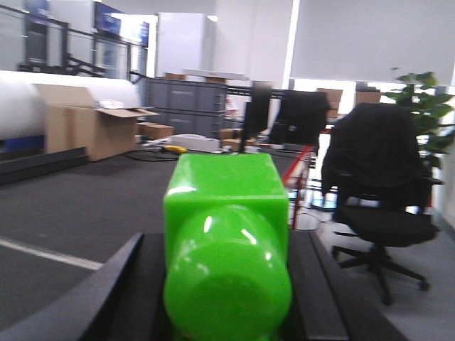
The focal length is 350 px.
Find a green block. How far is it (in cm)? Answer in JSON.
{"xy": [227, 192], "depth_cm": 9.4}
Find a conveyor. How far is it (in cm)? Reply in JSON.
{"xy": [71, 206], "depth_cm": 106.7}
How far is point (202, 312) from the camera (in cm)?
8.0
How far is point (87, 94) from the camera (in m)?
1.961
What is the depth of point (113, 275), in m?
0.091
